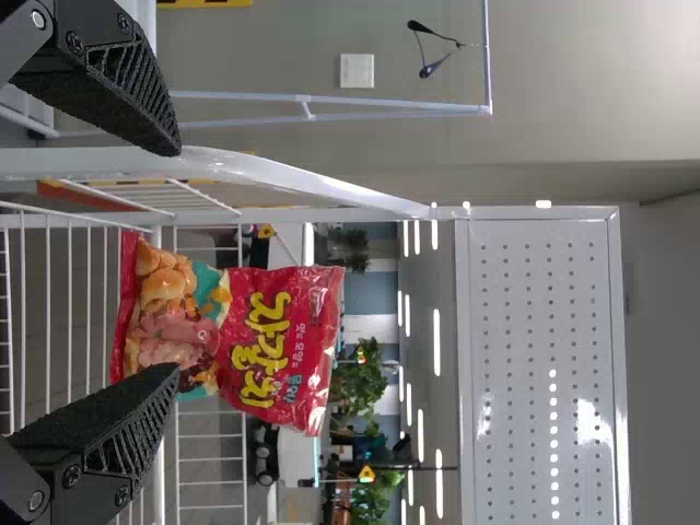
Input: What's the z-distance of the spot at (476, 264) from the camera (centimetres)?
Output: 48.6 centimetres
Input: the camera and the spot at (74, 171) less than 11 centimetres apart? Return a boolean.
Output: False
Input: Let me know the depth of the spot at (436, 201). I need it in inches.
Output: 82.3 inches
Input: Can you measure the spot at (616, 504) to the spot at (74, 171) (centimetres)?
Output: 61.2 centimetres
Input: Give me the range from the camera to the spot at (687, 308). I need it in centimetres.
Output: 197.6 centimetres
